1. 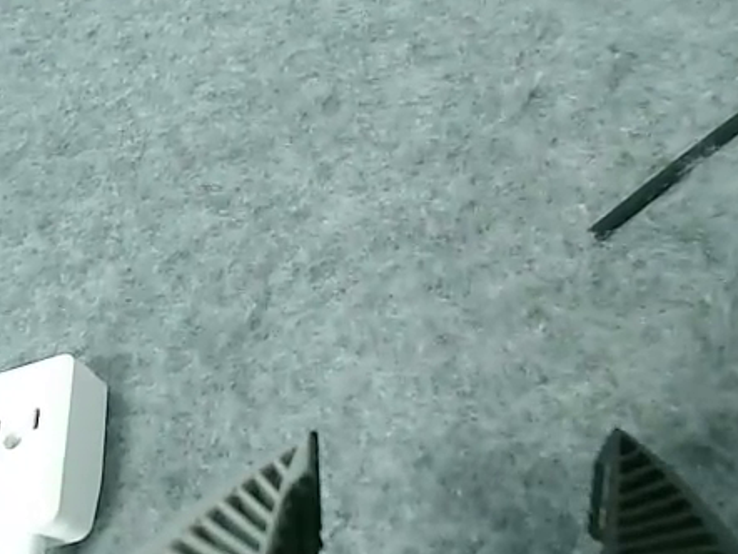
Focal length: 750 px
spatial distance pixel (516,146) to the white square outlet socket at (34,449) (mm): 143
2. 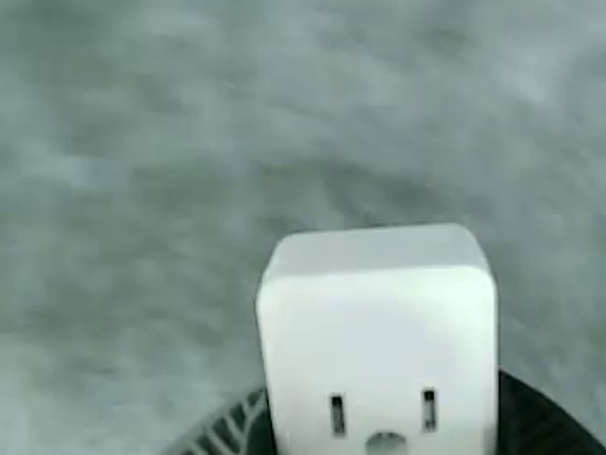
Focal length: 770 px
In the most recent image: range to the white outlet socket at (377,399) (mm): 104
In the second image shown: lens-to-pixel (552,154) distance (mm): 117
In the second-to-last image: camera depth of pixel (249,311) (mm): 203
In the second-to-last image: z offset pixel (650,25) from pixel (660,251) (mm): 34
